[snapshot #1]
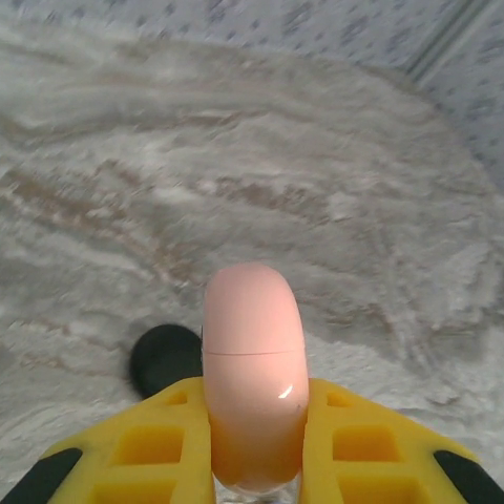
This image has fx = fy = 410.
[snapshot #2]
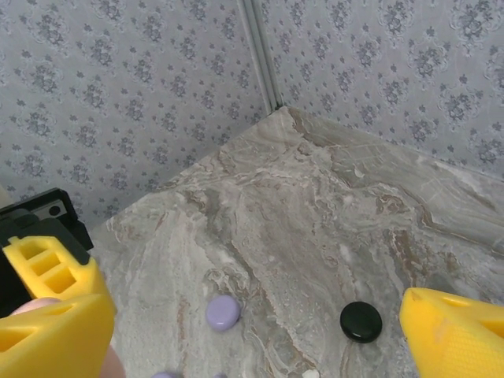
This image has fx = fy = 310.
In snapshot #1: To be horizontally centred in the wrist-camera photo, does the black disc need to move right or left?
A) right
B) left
A) right
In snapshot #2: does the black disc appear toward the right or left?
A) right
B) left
A) right
